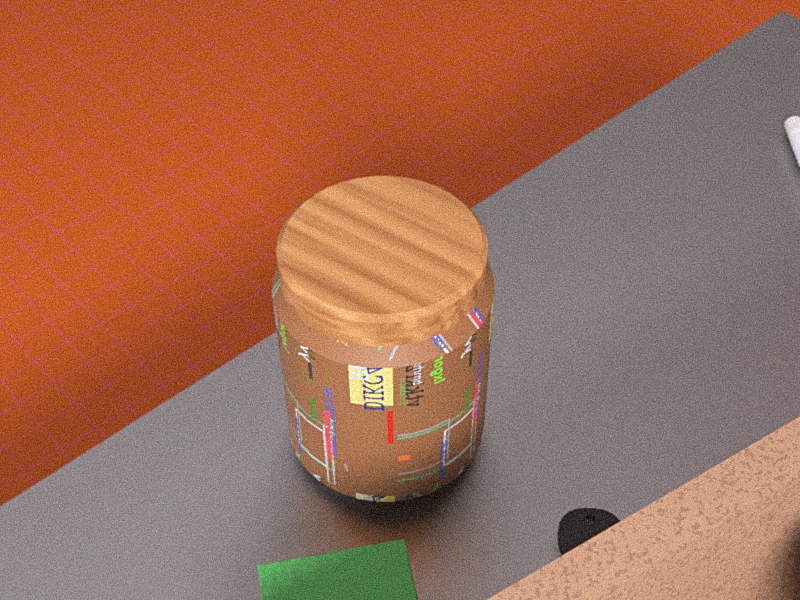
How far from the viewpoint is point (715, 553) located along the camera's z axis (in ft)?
0.97

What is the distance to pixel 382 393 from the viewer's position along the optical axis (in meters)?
0.38

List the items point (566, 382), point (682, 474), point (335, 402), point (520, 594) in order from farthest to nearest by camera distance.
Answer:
point (566, 382), point (682, 474), point (335, 402), point (520, 594)

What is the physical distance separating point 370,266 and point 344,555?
9.4 cm

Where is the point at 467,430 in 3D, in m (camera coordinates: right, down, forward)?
(0.024, 0.047, 0.415)

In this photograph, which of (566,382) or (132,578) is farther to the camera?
(566,382)

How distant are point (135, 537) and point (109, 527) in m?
0.01

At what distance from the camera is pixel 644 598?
286 millimetres

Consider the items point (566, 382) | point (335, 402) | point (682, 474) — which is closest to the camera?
point (335, 402)

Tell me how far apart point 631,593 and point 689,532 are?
0.067 ft

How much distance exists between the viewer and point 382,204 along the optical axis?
0.39m

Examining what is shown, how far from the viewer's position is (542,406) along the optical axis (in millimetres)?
460

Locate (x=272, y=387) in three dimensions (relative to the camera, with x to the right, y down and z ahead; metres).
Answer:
(-0.052, 0.036, 0.467)

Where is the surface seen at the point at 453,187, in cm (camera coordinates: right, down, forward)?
(7.1, -14.9, 151.9)

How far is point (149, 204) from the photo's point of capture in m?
1.50

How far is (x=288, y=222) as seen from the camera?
1.265ft

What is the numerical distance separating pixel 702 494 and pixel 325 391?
141 millimetres

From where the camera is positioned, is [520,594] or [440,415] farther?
[440,415]

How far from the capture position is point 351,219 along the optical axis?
38.6cm

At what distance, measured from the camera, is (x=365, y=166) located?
1.55 meters

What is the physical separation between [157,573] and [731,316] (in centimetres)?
26.0

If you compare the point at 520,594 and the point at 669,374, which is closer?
the point at 520,594

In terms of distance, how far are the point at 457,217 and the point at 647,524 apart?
0.14m
